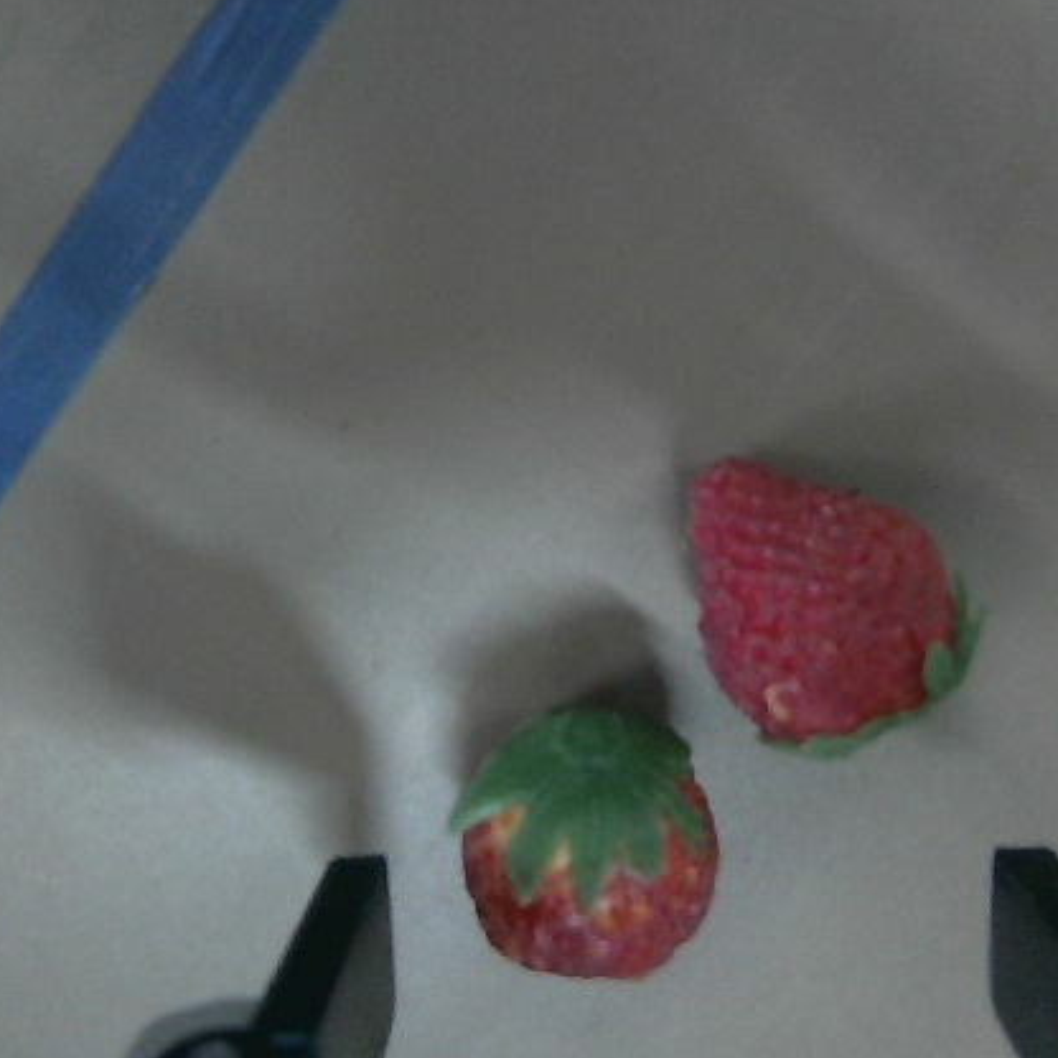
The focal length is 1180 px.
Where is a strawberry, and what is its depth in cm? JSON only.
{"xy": [583, 822], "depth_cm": 13.3}
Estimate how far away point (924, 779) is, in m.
0.171
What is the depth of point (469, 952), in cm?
16.4
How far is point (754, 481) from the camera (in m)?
0.140
